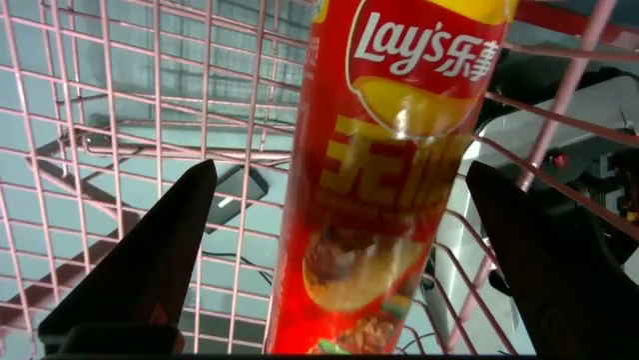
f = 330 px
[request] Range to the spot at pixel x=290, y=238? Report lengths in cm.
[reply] 13.3 centimeters
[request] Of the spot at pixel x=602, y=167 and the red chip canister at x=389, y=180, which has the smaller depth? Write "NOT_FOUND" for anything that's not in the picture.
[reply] the red chip canister at x=389, y=180
